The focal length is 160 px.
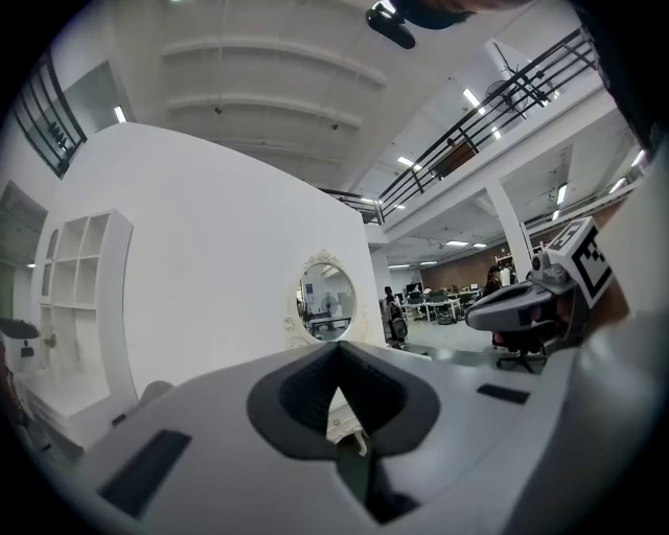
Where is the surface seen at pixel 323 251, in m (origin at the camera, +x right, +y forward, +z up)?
(-0.081, 1.141, 0.111)

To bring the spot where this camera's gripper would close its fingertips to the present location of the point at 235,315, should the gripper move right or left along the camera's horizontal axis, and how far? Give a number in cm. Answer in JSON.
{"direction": "left", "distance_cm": 61.9}

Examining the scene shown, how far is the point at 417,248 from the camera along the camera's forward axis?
4553 millimetres

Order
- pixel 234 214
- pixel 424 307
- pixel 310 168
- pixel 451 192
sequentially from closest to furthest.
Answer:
pixel 234 214
pixel 451 192
pixel 310 168
pixel 424 307

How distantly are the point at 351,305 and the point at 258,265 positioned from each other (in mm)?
735

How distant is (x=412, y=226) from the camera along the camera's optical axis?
303.1 cm

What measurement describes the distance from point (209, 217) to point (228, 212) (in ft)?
0.454

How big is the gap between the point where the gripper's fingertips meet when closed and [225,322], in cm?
102.7

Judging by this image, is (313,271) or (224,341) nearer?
(224,341)

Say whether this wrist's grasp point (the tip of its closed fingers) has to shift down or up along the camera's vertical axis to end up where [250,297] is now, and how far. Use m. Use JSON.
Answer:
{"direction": "down", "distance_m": 0.142}

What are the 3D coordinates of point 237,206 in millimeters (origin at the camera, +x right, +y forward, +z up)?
(-705, 1008, 440)

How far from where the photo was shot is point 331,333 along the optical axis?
1084 mm

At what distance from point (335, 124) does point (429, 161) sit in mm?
2462

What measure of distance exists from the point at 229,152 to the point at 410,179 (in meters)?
3.310

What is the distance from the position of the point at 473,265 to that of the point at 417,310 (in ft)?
9.869

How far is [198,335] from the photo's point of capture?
73.5 cm

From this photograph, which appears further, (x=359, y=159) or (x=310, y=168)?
(x=310, y=168)

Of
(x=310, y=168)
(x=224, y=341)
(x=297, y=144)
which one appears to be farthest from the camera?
(x=310, y=168)

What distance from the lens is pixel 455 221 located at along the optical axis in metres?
3.260

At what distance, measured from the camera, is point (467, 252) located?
519.5cm

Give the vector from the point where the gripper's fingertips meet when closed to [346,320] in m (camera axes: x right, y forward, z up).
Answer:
(0.082, 1.047, -0.354)

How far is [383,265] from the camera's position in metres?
5.022

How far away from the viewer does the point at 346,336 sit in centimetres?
108.0

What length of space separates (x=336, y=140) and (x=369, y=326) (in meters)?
4.729

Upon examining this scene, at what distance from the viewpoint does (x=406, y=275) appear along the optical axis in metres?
6.861

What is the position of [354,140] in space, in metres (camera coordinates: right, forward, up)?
(0.580, 3.806, 3.615)
